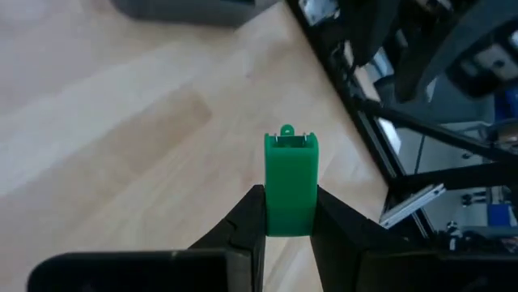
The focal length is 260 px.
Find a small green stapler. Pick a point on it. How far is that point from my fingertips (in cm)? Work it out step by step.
Where the fingertips would meet: pixel (285, 194), depth ≈ 11.0 cm
Small green stapler: pixel (289, 169), depth ≈ 8.6 cm
Forward = object depth − fingertip depth = 8.6 − 11.0 = -2.4 cm
Right of the fingertips ≈ -0.1 cm
Down from the fingertips ≈ -1.2 cm
Straight-line distance = √(forward² + right² + down²) = √((-2.4)² + (-0.1)² + (-1.2)²) = 2.7 cm
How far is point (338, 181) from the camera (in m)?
0.459
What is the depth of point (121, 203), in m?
0.224
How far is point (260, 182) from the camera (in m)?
0.336
